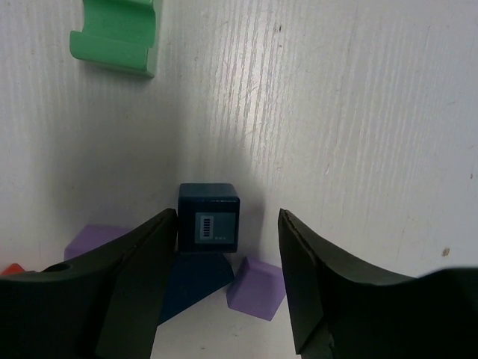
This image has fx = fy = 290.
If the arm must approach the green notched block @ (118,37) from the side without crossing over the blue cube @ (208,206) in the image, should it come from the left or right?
left
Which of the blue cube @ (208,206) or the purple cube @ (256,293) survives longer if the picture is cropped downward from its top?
the purple cube
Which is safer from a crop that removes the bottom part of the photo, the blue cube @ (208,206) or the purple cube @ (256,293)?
the blue cube
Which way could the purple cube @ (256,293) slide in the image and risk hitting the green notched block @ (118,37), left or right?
left
